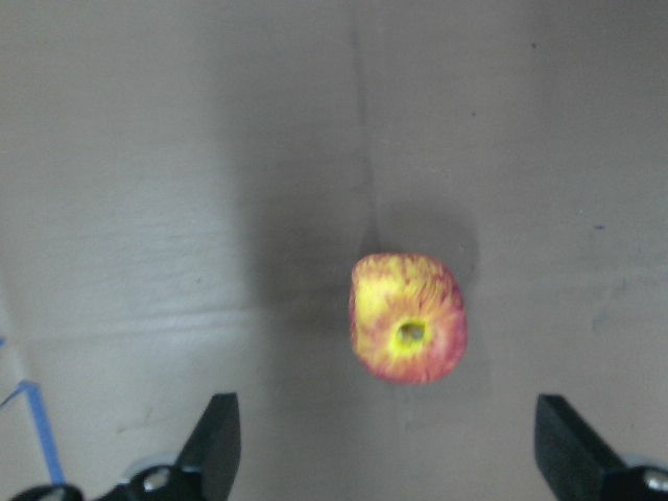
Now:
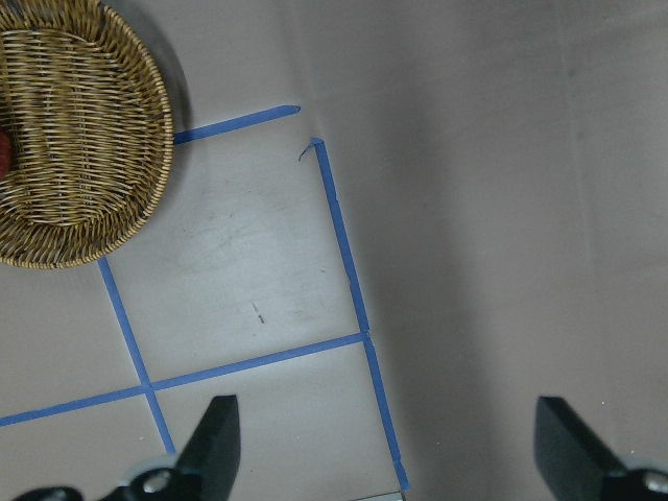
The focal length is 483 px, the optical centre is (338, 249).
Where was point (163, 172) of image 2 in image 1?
out of view
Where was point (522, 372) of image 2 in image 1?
out of view
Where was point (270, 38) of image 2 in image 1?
out of view
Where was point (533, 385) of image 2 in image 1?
out of view
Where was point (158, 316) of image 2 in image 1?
out of view
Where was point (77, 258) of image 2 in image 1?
out of view
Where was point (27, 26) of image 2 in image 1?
out of view
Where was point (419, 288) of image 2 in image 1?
out of view
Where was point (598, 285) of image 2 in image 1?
out of view
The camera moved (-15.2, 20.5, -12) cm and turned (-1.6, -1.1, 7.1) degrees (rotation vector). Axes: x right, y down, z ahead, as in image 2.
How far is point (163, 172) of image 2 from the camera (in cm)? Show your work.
In image 1: out of view, so can't triangulate
Depth by eye ≈ 42.2 cm
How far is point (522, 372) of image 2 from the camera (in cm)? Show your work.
In image 1: out of view, so can't triangulate
Depth by eye ≈ 50.6 cm
